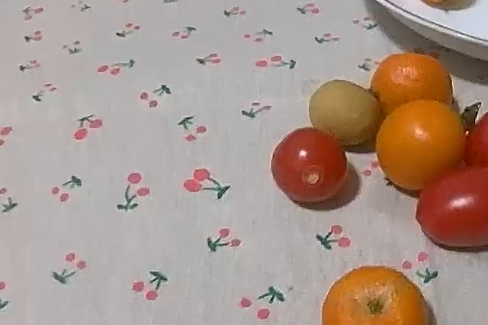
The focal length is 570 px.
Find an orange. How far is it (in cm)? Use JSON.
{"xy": [374, 315], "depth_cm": 17.0}
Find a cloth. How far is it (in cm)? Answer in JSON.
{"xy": [72, 208], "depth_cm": 21.7}
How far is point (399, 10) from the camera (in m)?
0.24
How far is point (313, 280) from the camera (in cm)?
20.2
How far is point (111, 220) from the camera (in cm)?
21.4
